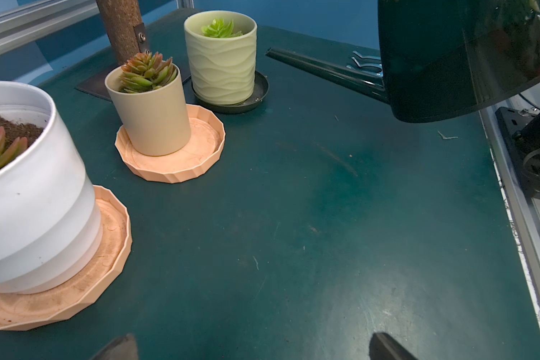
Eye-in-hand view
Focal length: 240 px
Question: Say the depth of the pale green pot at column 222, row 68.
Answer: Its depth is about 34.2 cm.

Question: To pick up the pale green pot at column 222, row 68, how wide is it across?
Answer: roughly 10.0 cm

